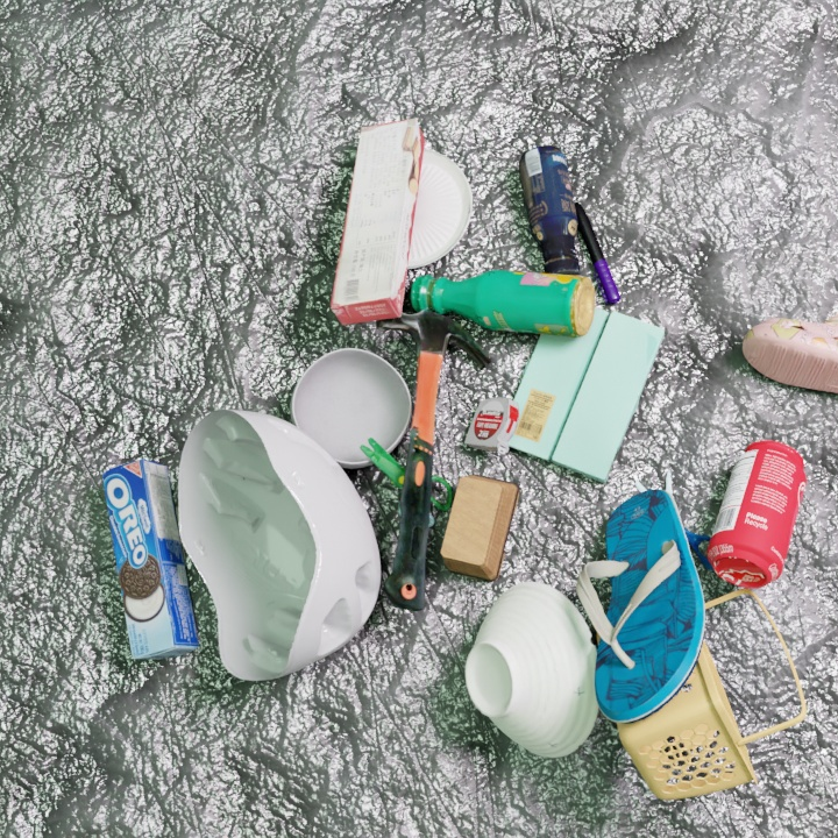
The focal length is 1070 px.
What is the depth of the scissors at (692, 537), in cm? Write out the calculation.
Opposite edges: (667, 469), (712, 572)
Actual size parallel to the image plane ≈ 12.0 cm
Apparent size = √((712 - 667)² + (572 - 469)²) = 112 px
Depth = focal length × actual size / apparent size = 1070 × 12.0 / 112 = 114.6 cm
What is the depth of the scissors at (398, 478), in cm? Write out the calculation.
Opposite edges: (360, 445), (452, 501)
Actual size parallel to the image plane ≈ 11.9 cm
Apparent size = √((452 - 360)² + (501 - 445)²) = 108 px
Depth = focal length × actual size / apparent size = 1070 × 11.9 / 108 = 117.9 cm
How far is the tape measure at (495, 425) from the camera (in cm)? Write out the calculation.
Opposite edges: (503, 396), (485, 451)
Actual size parallel to the image plane ≈ 6.4 cm
Apparent size = √((503 - 485)² + (451 - 396)²) = 58 px
Depth = focal length × actual size / apparent size = 1070 × 6.4 / 58 = 118.1 cm
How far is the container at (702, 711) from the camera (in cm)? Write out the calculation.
Opposite edges: (779, 631), (650, 789)
Actual size parallel to the image plane ≈ 19.4 cm
Apparent size = √((779 - 650)² + (789 - 631)²) = 204 px
Depth = focal length × actual size / apparent size = 1070 × 19.4 / 204 = 101.8 cm
